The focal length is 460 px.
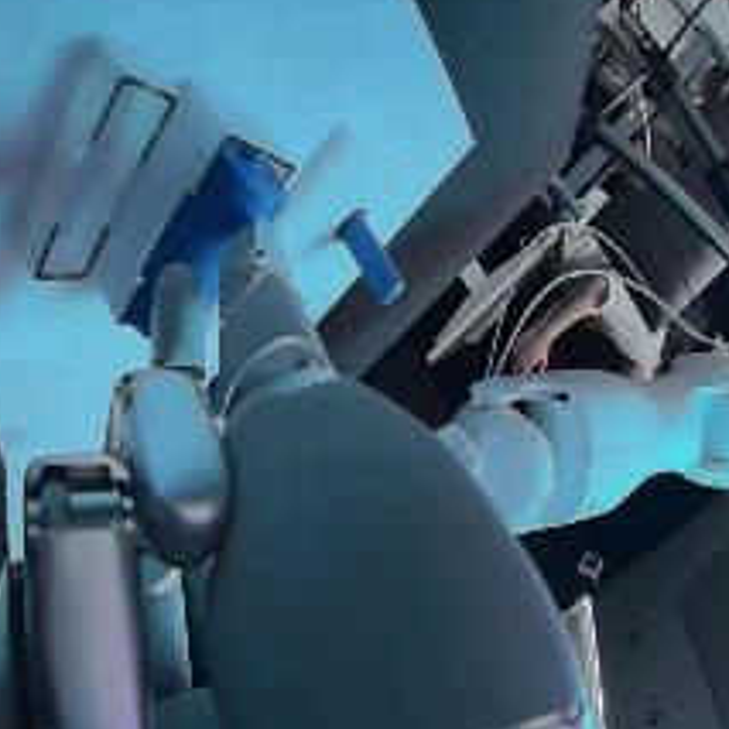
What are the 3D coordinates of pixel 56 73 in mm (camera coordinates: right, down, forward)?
(-66, -56, 81)

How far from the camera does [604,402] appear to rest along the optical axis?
1.344 ft

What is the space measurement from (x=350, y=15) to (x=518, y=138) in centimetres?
30.4

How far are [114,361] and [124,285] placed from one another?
0.237 ft

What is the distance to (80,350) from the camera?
0.537ft

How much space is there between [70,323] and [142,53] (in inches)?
3.60

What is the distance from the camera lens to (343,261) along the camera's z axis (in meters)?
0.309

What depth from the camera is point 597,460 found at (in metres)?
0.387

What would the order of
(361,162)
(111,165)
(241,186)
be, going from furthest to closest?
(361,162) > (241,186) > (111,165)

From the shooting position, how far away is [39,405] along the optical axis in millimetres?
166

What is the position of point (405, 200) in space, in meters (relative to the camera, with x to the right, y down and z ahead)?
(0.029, -0.088, 0.307)

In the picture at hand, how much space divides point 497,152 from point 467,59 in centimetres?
17.3

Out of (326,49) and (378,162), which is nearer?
(326,49)

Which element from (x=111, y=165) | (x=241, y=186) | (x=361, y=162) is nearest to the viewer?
(x=111, y=165)

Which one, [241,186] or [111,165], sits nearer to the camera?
[111,165]

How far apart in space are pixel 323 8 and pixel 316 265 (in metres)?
0.144

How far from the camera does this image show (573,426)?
0.393 m

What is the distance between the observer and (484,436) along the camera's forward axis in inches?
14.87

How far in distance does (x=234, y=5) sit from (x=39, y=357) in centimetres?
12.4

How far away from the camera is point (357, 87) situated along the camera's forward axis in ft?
0.574

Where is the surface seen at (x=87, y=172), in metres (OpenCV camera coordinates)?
(-0.066, -0.040, 0.096)

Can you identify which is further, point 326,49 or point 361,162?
point 361,162

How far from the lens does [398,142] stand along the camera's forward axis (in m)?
0.238
